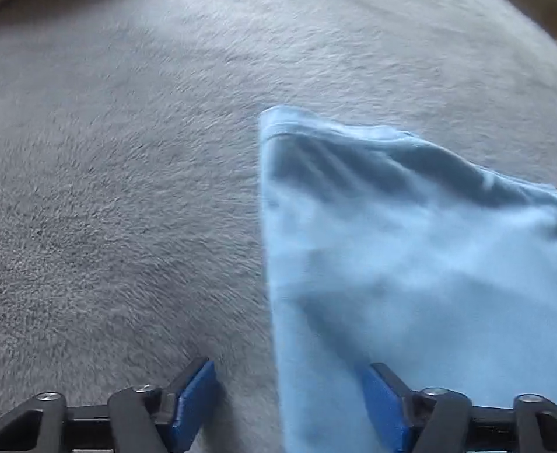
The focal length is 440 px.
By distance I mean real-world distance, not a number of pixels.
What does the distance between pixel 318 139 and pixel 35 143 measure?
14.3 cm

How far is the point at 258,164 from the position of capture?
0.220 metres

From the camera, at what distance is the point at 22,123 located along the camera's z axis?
199mm

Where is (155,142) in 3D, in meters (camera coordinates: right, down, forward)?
(-0.062, -0.043, 0.213)

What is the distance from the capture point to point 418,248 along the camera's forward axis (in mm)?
200

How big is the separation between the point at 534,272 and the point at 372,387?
144 mm

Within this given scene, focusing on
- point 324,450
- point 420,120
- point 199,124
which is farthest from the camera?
point 420,120

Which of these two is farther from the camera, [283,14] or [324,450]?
[283,14]

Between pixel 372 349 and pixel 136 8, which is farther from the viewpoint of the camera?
pixel 136 8

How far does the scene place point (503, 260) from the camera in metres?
0.212

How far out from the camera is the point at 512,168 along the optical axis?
11.69 inches

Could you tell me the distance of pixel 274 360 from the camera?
15.8cm

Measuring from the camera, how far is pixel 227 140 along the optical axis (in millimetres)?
226

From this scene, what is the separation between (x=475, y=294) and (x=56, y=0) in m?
0.368

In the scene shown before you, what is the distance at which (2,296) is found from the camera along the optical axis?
14.3cm

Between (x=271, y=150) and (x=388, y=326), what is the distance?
95 mm

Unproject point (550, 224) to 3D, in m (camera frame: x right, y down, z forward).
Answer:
(0.175, -0.005, 0.242)

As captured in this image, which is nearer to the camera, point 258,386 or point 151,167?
point 258,386

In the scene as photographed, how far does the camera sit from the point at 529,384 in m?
0.170

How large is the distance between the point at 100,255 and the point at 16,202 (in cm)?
5.1

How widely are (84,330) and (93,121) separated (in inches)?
4.65

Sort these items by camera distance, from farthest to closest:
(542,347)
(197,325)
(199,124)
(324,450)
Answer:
(199,124), (542,347), (197,325), (324,450)

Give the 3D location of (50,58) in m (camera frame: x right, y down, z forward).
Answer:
(-0.146, -0.111, 0.239)
